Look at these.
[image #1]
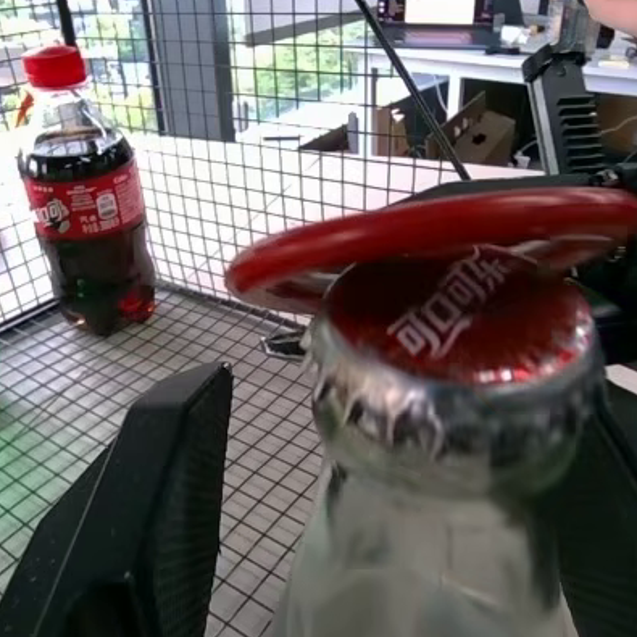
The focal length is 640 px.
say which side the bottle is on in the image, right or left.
left
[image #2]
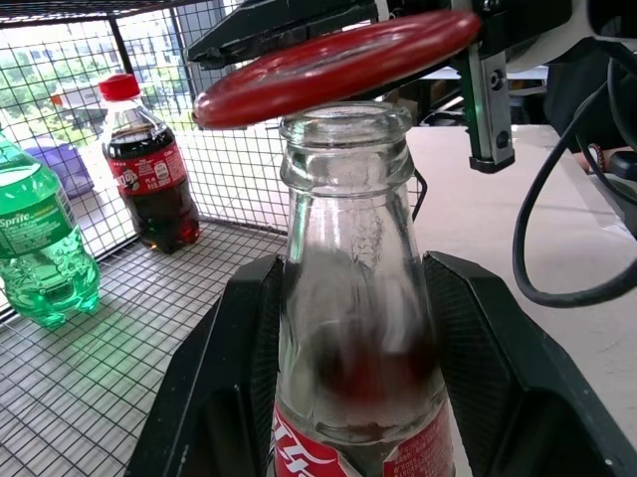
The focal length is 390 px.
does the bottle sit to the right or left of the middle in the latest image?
left
